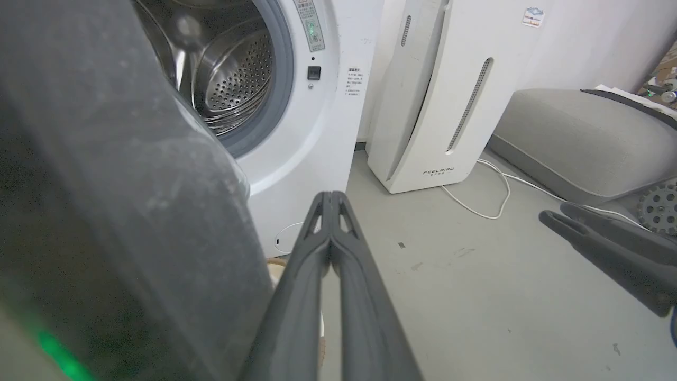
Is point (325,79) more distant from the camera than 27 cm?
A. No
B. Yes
B. Yes
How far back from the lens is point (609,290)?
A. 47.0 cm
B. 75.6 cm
B. 75.6 cm
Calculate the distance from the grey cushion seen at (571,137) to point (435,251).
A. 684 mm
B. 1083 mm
A. 684 mm
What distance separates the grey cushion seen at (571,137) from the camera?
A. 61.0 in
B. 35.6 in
B. 35.6 in
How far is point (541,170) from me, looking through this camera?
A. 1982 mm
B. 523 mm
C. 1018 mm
C. 1018 mm
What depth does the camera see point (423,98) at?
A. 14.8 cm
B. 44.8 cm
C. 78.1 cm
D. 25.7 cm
C. 78.1 cm
